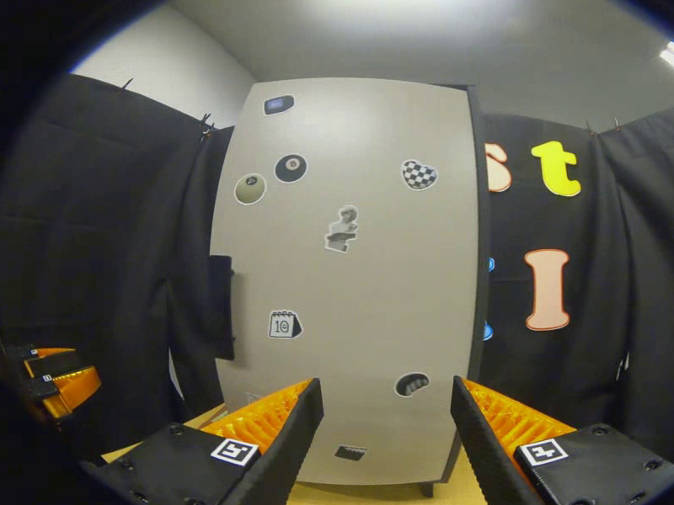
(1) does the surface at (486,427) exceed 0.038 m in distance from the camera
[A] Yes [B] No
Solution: [A]
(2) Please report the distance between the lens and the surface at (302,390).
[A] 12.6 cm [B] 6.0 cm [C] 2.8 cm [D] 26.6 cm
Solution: [A]
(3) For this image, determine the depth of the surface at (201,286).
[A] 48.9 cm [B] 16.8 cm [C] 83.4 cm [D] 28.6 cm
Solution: [C]
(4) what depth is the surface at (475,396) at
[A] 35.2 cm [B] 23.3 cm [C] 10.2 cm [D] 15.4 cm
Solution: [C]
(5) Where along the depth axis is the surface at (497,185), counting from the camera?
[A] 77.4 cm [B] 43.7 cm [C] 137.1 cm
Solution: [A]
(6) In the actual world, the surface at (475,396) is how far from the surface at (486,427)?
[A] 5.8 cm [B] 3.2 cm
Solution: [B]
